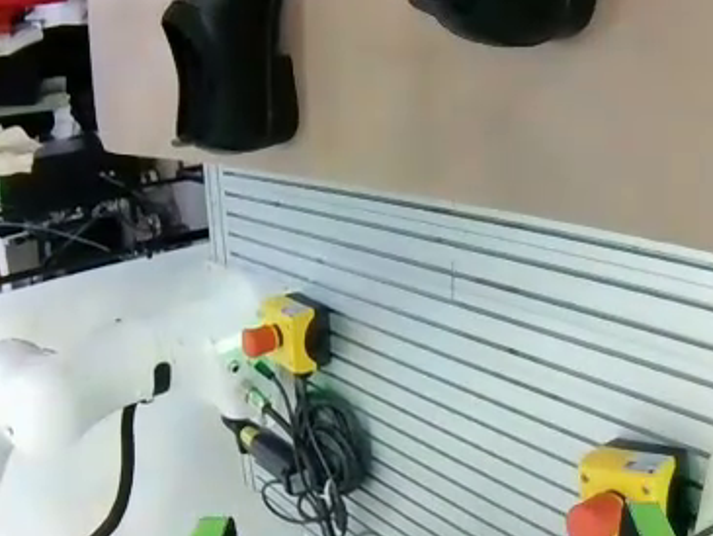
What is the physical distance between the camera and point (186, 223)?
3.144 meters

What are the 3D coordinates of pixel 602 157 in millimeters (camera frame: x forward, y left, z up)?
(374, -135, 63)

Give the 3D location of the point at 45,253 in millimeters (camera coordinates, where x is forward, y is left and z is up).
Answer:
(3426, 1602, 95)

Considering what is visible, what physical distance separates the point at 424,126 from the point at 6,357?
2.045 feet

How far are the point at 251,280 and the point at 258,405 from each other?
17.9cm

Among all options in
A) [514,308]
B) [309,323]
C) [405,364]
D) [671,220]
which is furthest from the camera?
[309,323]

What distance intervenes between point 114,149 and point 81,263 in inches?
106.47

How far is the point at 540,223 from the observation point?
58.9cm

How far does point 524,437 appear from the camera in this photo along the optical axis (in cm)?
65.6

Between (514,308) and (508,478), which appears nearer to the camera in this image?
(514,308)

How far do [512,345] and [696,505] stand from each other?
0.736 feet

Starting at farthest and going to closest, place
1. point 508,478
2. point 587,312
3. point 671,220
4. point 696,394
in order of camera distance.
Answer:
point 508,478
point 587,312
point 696,394
point 671,220

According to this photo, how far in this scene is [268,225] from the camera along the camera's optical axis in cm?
95.5

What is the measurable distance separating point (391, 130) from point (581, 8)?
0.193 metres

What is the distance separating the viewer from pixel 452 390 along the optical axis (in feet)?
2.390

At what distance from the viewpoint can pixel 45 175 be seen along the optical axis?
111.57 inches

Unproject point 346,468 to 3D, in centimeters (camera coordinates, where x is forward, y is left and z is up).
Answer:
(87.7, 1.5, -25.3)

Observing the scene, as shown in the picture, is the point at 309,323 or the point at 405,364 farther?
the point at 309,323

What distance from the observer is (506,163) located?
16.94 inches

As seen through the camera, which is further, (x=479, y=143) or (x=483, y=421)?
(x=483, y=421)

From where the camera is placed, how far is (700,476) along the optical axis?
49.8 centimetres

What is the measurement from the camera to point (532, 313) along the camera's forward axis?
618mm

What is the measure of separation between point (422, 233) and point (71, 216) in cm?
306.4
